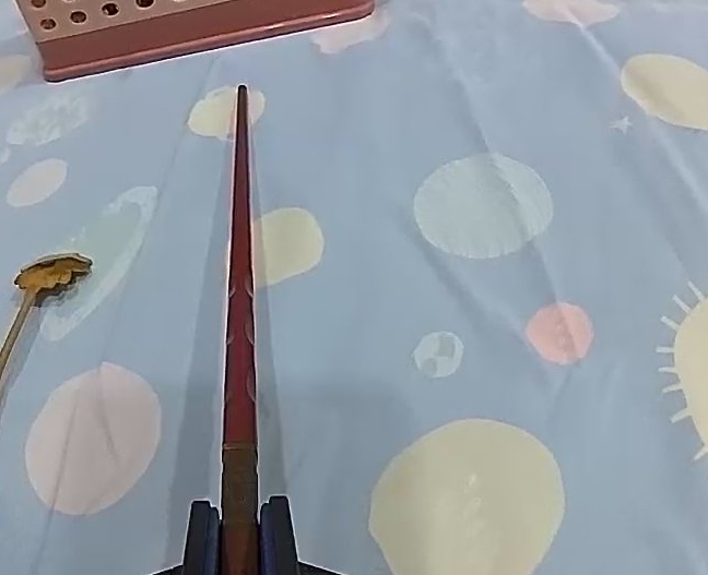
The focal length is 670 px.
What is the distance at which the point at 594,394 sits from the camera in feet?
0.55

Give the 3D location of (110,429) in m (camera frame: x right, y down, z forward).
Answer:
(-0.069, 0.040, 0.181)

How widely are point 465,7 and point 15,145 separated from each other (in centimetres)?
23.1

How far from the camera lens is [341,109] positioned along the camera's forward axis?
0.27 m

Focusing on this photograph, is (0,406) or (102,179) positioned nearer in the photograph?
(0,406)

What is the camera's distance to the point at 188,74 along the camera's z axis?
311 millimetres

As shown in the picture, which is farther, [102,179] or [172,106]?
[172,106]

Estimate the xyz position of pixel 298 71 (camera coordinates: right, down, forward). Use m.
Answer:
(-0.022, -0.097, 0.293)

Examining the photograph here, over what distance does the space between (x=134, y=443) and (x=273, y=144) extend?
0.430 feet

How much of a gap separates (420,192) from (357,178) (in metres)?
0.02

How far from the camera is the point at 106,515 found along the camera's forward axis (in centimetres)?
16.3

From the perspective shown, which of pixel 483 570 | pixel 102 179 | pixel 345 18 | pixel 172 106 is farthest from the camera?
pixel 345 18

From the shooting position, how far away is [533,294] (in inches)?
7.60

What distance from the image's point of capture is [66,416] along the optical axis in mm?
186

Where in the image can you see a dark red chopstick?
(238, 321)

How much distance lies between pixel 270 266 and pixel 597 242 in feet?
0.34

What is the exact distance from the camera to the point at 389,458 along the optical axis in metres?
0.17

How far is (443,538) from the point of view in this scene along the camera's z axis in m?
0.15
